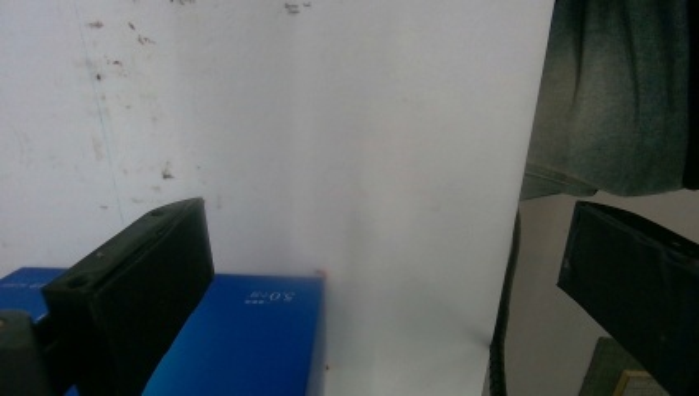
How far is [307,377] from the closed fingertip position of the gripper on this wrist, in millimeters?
123

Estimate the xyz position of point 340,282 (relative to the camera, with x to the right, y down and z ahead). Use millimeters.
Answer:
(-8, 68, 287)

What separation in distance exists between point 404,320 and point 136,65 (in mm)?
273

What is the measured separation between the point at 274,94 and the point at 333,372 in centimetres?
23.8

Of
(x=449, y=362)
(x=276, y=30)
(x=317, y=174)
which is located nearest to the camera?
(x=276, y=30)

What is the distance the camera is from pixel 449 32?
226mm

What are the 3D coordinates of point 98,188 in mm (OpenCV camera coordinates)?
(-186, -7, 263)

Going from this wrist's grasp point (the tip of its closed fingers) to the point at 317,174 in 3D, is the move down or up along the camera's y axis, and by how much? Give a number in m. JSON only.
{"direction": "up", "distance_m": 0.025}

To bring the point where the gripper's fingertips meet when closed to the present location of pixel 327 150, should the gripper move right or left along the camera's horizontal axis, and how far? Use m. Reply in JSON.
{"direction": "left", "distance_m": 0.025}

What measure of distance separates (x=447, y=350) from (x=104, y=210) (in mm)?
298

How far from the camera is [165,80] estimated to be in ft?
0.777

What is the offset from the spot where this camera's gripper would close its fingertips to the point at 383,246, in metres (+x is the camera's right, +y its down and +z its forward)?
(0.016, 0.030, 0.162)

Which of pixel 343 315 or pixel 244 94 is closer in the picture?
pixel 244 94

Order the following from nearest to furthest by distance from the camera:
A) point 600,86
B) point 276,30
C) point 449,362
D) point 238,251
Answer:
1. point 276,30
2. point 238,251
3. point 449,362
4. point 600,86

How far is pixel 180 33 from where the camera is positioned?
0.746 ft

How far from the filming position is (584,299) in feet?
0.282

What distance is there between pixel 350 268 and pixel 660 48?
33.6 cm

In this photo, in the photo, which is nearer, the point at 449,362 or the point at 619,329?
the point at 619,329

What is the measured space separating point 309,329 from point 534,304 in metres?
1.040

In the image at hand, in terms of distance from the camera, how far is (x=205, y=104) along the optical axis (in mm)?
242

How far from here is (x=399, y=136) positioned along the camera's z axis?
24.8 centimetres

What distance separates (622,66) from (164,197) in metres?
0.416

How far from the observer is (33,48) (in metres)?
0.231

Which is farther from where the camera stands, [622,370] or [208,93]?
[622,370]

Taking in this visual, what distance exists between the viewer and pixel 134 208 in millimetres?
268

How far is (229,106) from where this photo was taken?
0.242 meters

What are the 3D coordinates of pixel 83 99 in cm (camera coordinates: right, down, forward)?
(-18.2, -6.7, 24.1)
